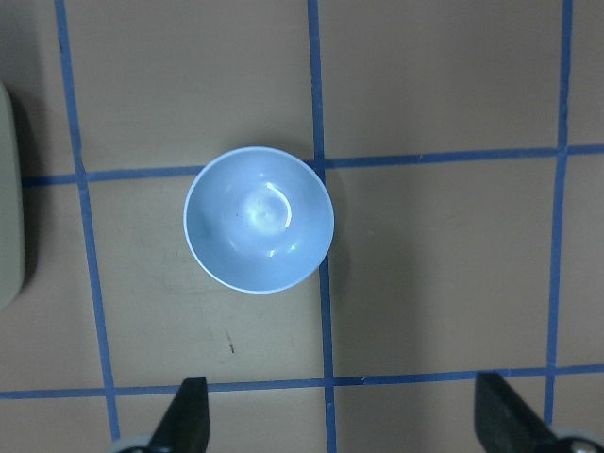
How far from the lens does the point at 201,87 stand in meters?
0.426

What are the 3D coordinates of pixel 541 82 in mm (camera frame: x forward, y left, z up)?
(421, -228, 140)

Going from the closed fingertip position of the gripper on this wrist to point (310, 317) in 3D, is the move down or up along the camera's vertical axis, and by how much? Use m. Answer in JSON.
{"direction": "down", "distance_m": 0.038}

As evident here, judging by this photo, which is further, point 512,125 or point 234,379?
point 234,379

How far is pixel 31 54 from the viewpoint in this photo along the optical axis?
0.421 m

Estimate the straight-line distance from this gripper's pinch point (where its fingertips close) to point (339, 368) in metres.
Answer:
0.331

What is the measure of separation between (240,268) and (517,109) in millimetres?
313

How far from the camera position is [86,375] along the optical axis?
0.481m

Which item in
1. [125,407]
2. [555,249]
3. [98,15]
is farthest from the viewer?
[125,407]

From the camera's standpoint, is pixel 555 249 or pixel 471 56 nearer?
pixel 471 56

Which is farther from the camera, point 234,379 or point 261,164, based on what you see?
point 234,379

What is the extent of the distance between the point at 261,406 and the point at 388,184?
0.914ft

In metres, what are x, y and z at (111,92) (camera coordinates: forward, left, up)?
(0.427, 0.188, 0.132)

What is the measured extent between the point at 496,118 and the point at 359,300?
22.8 cm

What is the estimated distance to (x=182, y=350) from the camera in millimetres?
475

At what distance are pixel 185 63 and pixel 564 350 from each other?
49.2 cm

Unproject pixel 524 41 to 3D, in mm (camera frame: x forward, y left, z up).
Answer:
(415, -209, 178)

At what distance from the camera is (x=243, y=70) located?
1.386 ft

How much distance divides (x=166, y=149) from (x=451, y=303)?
1.094 feet

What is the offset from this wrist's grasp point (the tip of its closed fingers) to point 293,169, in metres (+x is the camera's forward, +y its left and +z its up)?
(0.251, 0.022, 0.113)

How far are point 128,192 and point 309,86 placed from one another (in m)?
0.210

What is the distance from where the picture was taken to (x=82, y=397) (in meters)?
0.485

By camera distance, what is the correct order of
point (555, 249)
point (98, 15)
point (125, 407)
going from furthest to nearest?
point (125, 407) > point (555, 249) > point (98, 15)

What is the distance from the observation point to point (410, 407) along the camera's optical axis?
484 millimetres

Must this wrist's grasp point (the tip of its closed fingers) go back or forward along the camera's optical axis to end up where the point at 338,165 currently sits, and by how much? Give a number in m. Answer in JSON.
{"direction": "forward", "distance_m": 0.279}

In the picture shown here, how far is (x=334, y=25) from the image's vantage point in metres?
0.414

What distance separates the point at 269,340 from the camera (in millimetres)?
472
